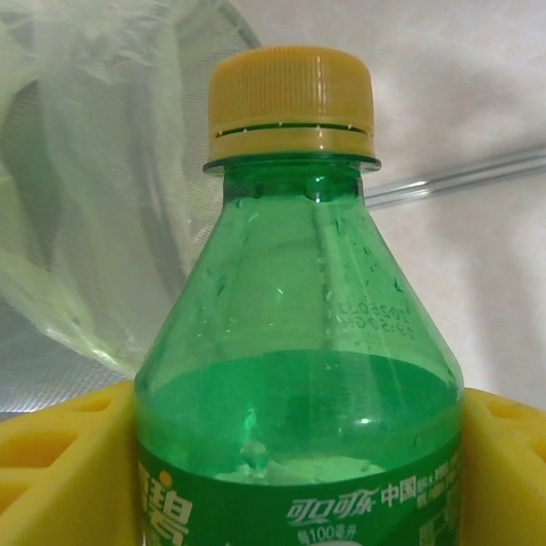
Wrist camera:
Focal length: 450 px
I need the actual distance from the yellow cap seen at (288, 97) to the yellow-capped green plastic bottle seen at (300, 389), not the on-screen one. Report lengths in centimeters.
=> The actual distance between the yellow cap seen at (288, 97) and the yellow-capped green plastic bottle seen at (300, 389) is close to 4.5 cm.
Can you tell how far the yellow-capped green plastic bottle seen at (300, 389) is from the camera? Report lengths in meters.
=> In camera coordinates, the yellow-capped green plastic bottle seen at (300, 389) has a depth of 0.063 m.
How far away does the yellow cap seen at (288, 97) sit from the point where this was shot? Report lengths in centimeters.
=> The yellow cap seen at (288, 97) appears at a camera distance of 7.1 cm.
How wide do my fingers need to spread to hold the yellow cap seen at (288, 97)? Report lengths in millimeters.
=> The width across the yellow cap seen at (288, 97) works out to 17 mm.
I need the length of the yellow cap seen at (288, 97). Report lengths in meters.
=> The span of the yellow cap seen at (288, 97) along its longest direction is 0.028 m.
